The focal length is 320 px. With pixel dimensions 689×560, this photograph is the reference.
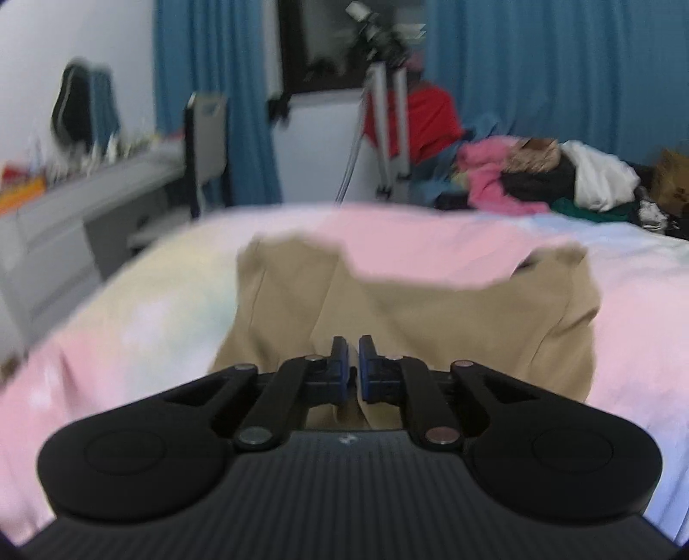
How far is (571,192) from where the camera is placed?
81.8cm

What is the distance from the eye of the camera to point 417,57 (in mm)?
1289

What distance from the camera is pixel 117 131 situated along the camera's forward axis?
1215mm

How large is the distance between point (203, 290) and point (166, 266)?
0.321 feet

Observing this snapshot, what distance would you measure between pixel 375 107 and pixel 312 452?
3.204ft

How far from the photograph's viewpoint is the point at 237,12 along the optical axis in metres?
1.149

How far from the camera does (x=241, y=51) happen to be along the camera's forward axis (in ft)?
4.105

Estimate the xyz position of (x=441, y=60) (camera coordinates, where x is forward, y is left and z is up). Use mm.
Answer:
(1097, -379, 861)

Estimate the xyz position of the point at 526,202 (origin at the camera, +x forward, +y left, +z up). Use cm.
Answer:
(91.6, -57.6, 21.1)

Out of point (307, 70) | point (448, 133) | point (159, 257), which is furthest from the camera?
point (307, 70)

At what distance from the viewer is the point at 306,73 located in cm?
148.6

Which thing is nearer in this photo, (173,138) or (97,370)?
(97,370)

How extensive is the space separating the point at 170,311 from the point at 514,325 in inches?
12.14

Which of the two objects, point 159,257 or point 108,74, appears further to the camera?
point 108,74

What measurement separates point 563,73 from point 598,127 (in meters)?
0.292

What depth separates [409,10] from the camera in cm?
119.1

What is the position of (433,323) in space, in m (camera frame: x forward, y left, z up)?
(0.178, -0.048, -0.033)

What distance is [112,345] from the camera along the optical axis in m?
0.247

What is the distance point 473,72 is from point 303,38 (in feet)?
3.053

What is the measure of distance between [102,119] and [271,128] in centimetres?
92.9

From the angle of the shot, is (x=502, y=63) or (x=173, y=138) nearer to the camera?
(x=502, y=63)

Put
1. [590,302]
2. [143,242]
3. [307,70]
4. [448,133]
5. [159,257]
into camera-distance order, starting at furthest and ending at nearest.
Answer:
[307,70] → [143,242] → [448,133] → [159,257] → [590,302]

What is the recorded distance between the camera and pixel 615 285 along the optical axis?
253 mm
